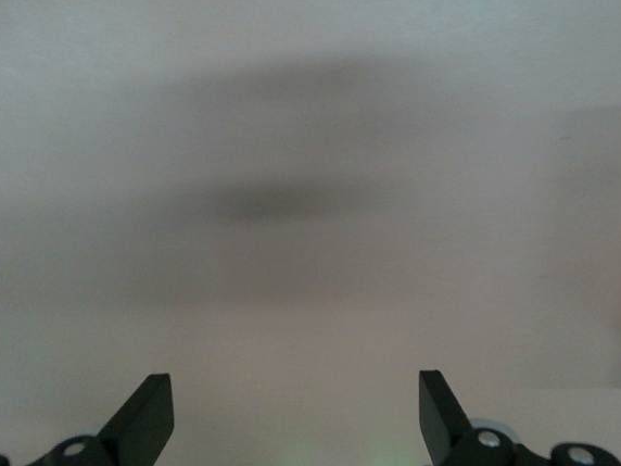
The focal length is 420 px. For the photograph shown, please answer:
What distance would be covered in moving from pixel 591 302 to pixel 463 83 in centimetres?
28.0

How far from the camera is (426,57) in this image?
37.4 cm

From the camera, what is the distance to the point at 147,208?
0.485 meters

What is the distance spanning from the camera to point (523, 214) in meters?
0.420

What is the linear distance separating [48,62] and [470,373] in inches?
23.04

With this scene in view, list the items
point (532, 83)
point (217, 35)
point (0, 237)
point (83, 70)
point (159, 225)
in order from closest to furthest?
point (532, 83)
point (217, 35)
point (83, 70)
point (159, 225)
point (0, 237)

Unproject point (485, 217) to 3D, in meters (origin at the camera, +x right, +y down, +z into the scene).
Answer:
(0.181, -0.016, 0.427)

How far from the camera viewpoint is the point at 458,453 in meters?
0.101

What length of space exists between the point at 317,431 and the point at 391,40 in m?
0.506

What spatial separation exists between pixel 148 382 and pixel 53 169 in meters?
0.435

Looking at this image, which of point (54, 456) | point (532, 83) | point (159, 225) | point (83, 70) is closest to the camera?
point (54, 456)

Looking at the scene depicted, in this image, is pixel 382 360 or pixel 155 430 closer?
pixel 155 430

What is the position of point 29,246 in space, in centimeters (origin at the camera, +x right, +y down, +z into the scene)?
(-35.1, 1.6, 53.5)

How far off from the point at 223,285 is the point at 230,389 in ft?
0.548

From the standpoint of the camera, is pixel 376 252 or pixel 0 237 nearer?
pixel 376 252

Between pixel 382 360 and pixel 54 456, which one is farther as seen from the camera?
pixel 382 360

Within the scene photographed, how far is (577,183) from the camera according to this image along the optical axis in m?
0.398

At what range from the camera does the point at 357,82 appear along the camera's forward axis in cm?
39.3

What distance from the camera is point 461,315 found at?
1.571ft

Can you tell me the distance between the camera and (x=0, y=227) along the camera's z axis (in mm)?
530

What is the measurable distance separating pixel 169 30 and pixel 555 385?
58.2 centimetres

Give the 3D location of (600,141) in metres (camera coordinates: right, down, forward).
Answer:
(0.272, -0.085, 0.379)

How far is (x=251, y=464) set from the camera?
642mm
